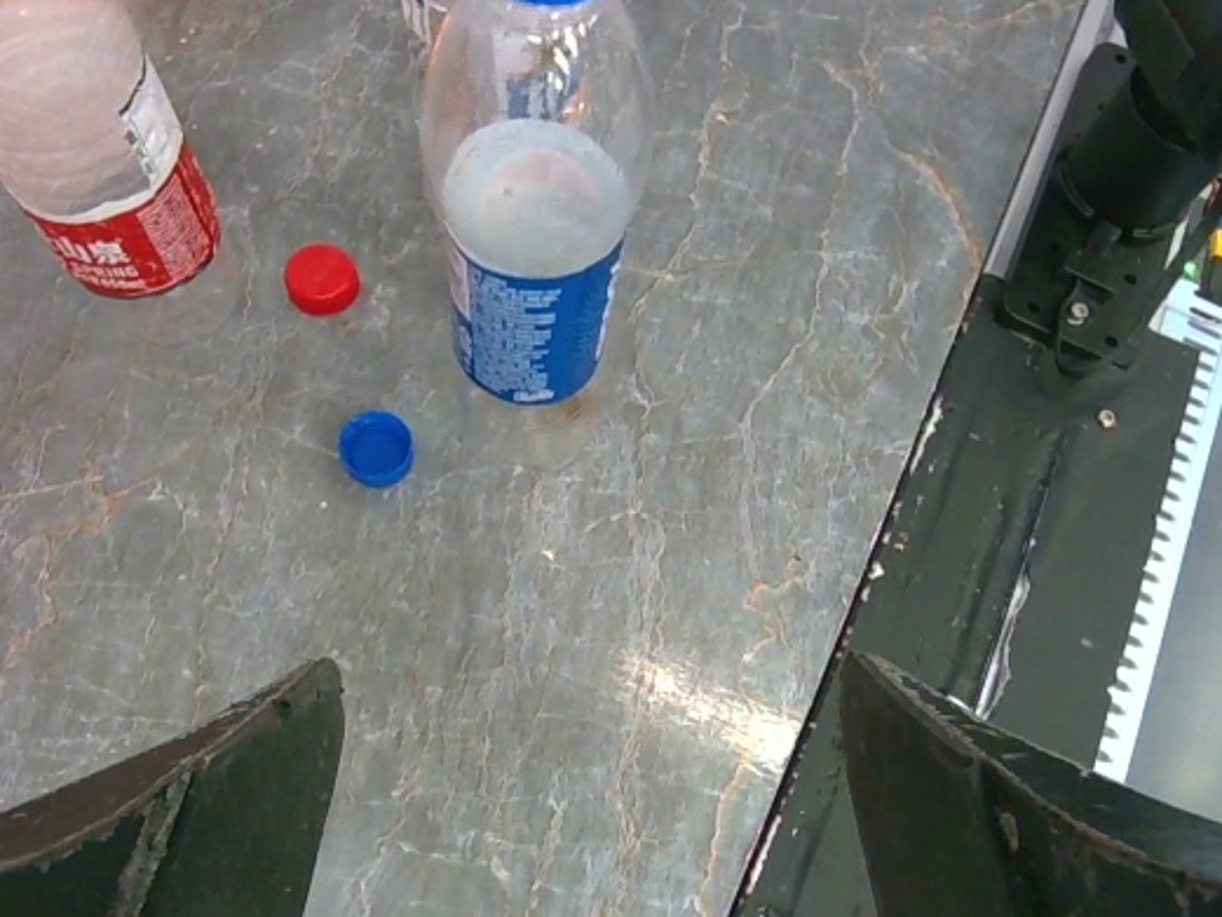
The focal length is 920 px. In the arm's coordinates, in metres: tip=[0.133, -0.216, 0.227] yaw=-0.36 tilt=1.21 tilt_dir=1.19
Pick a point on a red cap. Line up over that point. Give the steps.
Red cap: pixel (324, 284)
Going straight down, the gripper lands at: (562, 807)
Gap right in the picture ≈ -0.109 m
Gap up in the picture ≈ 0.222 m
Picture right, in the arm's axes = (cos(yaw), sin(yaw)) = (cos(-0.36), sin(-0.36)) = (0.936, -0.352)
Picture up, in the arm's axes = (-sin(yaw), cos(yaw)) = (0.352, 0.936)
Move = gap right * picture right + gap up * picture up = -0.109 * (0.936, -0.352) + 0.222 * (0.352, 0.936) = (-0.024, 0.246) m
Goal = tip + move = (0.133, -0.216) + (-0.024, 0.246) = (0.109, 0.030) m
Distance to move = sqrt((-0.024)^2 + 0.246^2) = 0.247 m
Lined up before the move (within 0.02 m)? 0.247 >= 0.02, so no
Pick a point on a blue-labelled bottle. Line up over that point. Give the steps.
Blue-labelled bottle: pixel (538, 80)
Going straight down, the gripper lands at: (562, 807)
Gap right in the picture ≈ -0.012 m
Gap up in the picture ≈ 0.154 m
Picture right, in the arm's axes = (cos(yaw), sin(yaw)) = (cos(-0.36), sin(-0.36)) = (0.936, -0.352)
Picture up, in the arm's axes = (-sin(yaw), cos(yaw)) = (0.352, 0.936)
Move = gap right * picture right + gap up * picture up = -0.012 * (0.936, -0.352) + 0.154 * (0.352, 0.936) = (0.043, 0.148) m
Goal = tip + move = (0.133, -0.216) + (0.043, 0.148) = (0.176, -0.068) m
Distance to move = sqrt(0.043^2 + 0.148^2) = 0.154 m
Lined up before the move (within 0.02 m)? 0.154 >= 0.02, so no
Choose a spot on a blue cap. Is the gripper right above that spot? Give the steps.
Blue cap: pixel (378, 437)
Going straight down, the gripper lands at: (562, 807)
Gap right in the picture ≈ -0.080 m
Gap up in the picture ≈ 0.151 m
Picture right, in the arm's axes = (cos(yaw), sin(yaw)) = (cos(-0.36), sin(-0.36)) = (0.936, -0.352)
Picture up, in the arm's axes = (-sin(yaw), cos(yaw)) = (0.352, 0.936)
Move = gap right * picture right + gap up * picture up = -0.080 * (0.936, -0.352) + 0.151 * (0.352, 0.936) = (-0.022, 0.169) m
Goal = tip + move = (0.133, -0.216) + (-0.022, 0.169) = (0.111, -0.047) m
Distance to move = sqrt((-0.022)^2 + 0.169^2) = 0.170 m
Lined up (within 0.02 m)? 0.170 >= 0.02, so no
